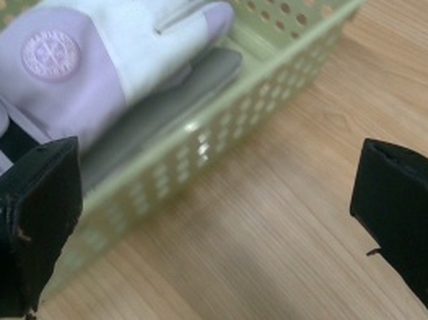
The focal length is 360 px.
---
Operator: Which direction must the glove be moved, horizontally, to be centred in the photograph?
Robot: right
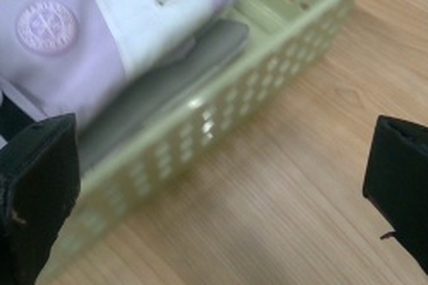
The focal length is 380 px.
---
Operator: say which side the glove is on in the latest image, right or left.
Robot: left
